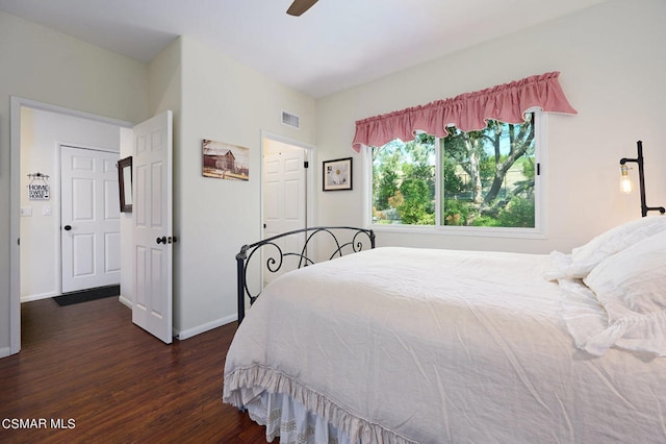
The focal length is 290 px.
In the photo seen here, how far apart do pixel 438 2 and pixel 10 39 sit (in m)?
3.29

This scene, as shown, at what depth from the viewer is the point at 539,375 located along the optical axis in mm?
737

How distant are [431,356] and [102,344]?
280 centimetres

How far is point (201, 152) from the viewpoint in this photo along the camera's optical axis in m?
2.71

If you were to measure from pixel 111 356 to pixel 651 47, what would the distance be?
4578mm

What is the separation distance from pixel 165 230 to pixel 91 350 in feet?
3.61

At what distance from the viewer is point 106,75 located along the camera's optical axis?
8.96 feet

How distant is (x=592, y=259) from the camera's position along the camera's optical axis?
46.1 inches

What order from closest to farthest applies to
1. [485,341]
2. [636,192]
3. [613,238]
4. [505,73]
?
[485,341] < [613,238] < [636,192] < [505,73]

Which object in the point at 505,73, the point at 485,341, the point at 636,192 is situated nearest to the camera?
the point at 485,341

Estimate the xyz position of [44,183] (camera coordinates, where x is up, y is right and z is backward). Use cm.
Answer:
(49, -375, -373)

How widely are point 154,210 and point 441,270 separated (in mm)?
2481

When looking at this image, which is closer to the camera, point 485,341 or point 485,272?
point 485,341

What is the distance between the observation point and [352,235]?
3.60 metres

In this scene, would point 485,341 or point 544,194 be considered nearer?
point 485,341

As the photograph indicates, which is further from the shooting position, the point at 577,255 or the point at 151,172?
the point at 151,172

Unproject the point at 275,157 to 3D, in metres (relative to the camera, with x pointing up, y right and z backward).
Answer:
(0.93, -0.84, -4.16)

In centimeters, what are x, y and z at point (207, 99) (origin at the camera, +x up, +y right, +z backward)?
(117, -120, -274)

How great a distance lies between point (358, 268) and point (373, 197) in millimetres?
2191

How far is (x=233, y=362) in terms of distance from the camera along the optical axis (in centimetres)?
137

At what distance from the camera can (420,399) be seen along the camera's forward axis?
88 centimetres

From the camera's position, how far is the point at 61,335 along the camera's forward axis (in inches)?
102

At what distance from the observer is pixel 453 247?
289cm
